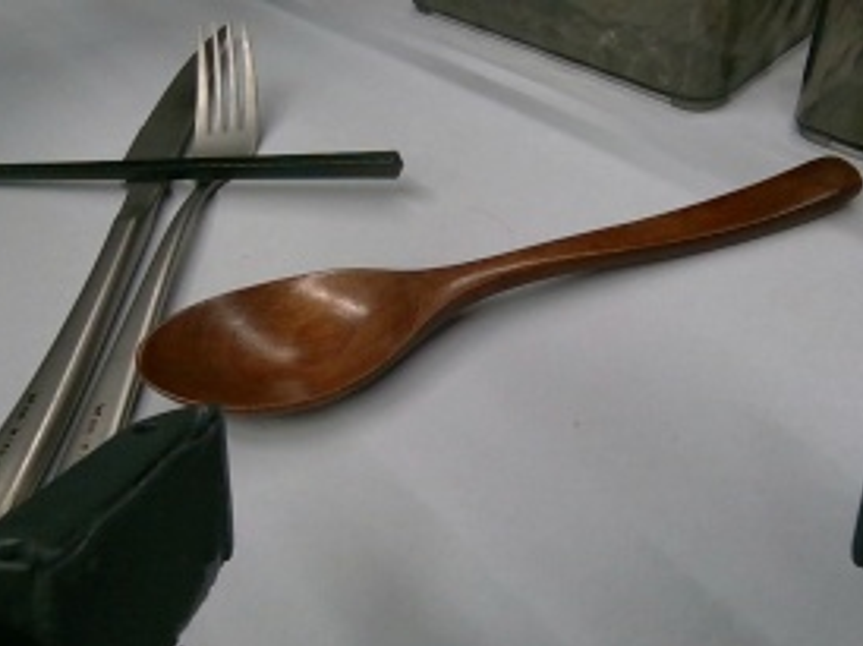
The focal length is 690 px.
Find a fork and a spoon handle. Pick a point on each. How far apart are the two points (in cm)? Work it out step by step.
Fork: at (228, 92), depth ≈ 25.6 cm
Spoon handle: at (807, 190), depth ≈ 17.2 cm
Offset across the image ≈ 18.6 cm
Depth offset = 25.6 - 17.2 = 8.4 cm
Distance = √(offset across the image² + depth offset²) = √(18.6² + 8.4²) = 20.4 cm
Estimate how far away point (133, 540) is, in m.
0.064
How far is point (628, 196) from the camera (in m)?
0.188
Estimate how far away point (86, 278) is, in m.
0.205
